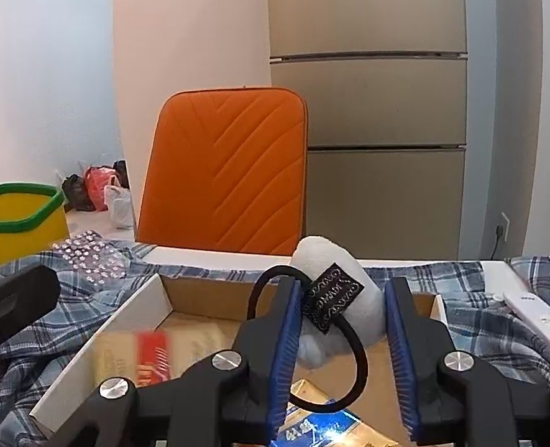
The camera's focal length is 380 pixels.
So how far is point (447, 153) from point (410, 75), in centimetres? 23.3 cm.
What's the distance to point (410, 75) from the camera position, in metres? 0.872 m.
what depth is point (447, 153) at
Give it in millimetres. 924 mm.
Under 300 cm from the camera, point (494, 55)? Yes.
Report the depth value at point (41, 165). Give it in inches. 101.4 in.
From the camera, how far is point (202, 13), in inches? 56.0 in.
